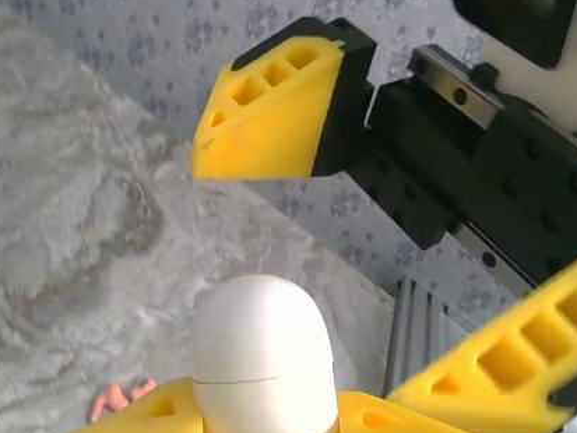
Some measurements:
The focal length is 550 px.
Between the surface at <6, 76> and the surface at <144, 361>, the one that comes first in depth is the surface at <144, 361>.
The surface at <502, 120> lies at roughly 6.8 inches from the camera.
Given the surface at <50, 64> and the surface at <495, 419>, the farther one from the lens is the surface at <50, 64>.
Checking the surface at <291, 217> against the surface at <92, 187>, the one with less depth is the surface at <92, 187>.
